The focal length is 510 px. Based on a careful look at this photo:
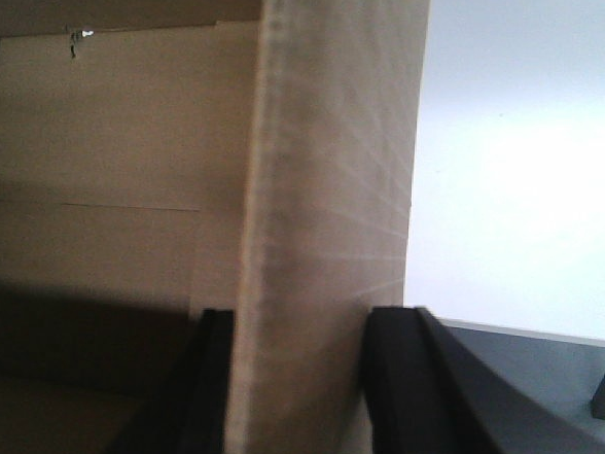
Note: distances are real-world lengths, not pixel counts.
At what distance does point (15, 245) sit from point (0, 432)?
0.487 feet

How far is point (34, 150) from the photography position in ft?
1.28

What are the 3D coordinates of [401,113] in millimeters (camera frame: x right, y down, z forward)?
(32, -37, 163)

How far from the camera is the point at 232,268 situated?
0.34m

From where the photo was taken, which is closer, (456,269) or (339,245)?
(339,245)

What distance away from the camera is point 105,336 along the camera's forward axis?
1.181 ft

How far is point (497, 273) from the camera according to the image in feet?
1.60

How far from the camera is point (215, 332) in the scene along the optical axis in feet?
0.33

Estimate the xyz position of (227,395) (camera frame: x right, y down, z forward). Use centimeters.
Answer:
(-1.1, 2.5, 7.7)

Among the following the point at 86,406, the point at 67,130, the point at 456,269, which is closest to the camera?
the point at 86,406

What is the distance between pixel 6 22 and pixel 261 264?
1.319 feet

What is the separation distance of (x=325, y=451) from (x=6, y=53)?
429 mm

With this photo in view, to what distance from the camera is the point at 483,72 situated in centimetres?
55.8

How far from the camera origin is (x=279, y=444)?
0.239 feet

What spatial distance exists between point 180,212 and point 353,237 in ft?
0.89

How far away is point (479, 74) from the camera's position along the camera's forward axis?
558 mm

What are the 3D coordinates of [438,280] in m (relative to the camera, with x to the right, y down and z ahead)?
(0.118, 0.046, 0.443)

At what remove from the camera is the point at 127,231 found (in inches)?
14.31

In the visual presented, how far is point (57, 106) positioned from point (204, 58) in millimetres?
125

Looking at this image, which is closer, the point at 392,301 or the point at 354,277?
the point at 354,277

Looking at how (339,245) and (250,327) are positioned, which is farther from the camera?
(339,245)

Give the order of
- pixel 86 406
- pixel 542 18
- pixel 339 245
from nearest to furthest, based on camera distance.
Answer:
pixel 339 245, pixel 86 406, pixel 542 18

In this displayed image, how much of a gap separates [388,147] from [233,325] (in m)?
0.07
